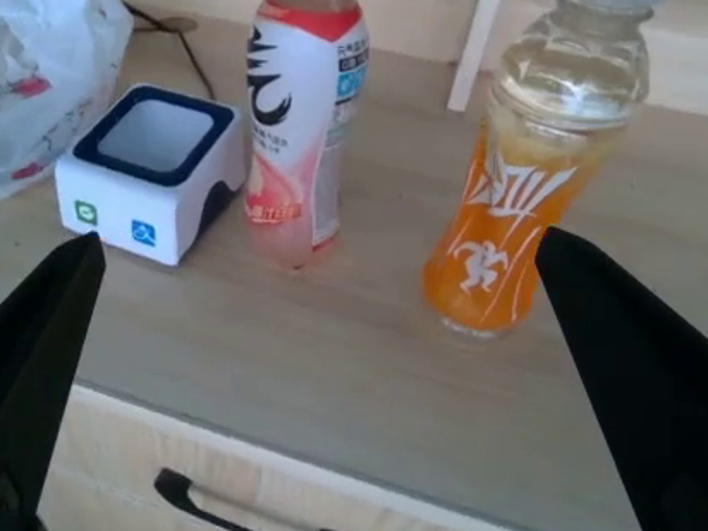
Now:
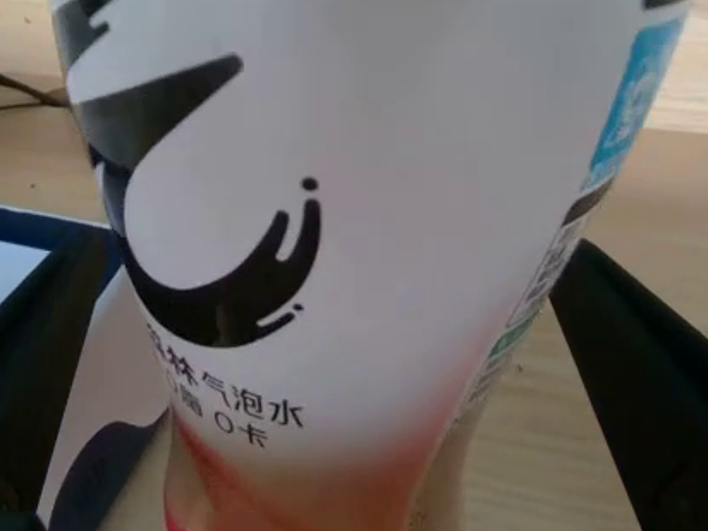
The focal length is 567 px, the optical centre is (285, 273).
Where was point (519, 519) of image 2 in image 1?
[376, 240]
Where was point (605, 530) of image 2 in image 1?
[409, 246]
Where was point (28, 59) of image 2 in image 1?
out of view
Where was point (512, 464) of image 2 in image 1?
[381, 224]
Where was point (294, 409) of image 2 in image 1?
[284, 142]
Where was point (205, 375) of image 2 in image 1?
[266, 134]
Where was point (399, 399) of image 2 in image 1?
[306, 141]
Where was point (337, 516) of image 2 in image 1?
[293, 176]
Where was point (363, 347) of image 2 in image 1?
[298, 127]
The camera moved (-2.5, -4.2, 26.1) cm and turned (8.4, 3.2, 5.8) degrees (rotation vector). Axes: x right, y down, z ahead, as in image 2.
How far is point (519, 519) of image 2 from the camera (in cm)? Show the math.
Match in image 1: (376, 240)
Lens distortion: small
Corrected for the turn = (376, 240) rotated by (-8.4, -3.2, -5.8) degrees = (344, 316)
Parallax in y = 316 - 519 = -203 px
Pixels from centre = 316 - 273 = 43 px
Depth = (focal length * move down - pixels from centre * move ahead) / parallax = (567 * (-4.2) - 43 * 26.1) / (-203) = (-2381.4 - 1122.3) / (-203) = -3503.7 / (-203) = 17.3 cm
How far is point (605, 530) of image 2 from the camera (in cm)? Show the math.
Match in image 1: (409, 246)
Lens distortion: small
Corrected for the turn = (409, 246) rotated by (-8.4, -3.2, -5.8) degrees = (377, 318)
Parallax in x = 377 - 605 = -228 px
Pixels from centre = 377 - 285 = 92 px
Depth = (focal length * move right - pixels from centre * move ahead) / parallax = (567 * (-2.5) - 92 * 26.1) / (-228) = (-1417.5 - 2401.2) / (-228) = -3818.7 / (-228) = 16.7 cm
